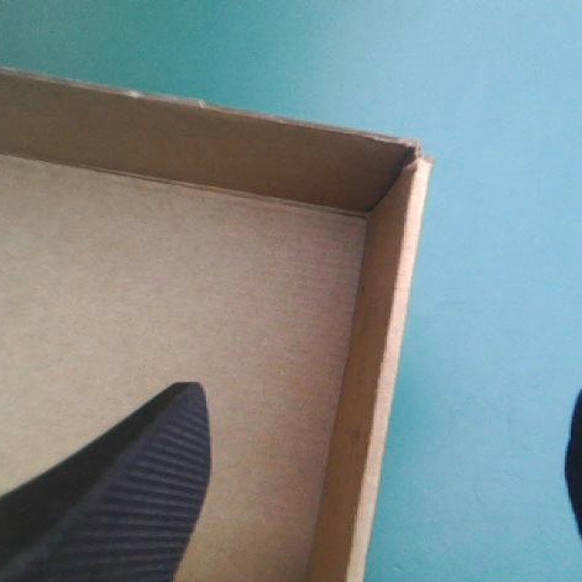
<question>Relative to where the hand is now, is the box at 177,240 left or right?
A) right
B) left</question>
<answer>B) left</answer>
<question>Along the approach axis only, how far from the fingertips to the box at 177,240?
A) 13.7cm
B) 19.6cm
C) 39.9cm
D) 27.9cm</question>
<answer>A) 13.7cm</answer>
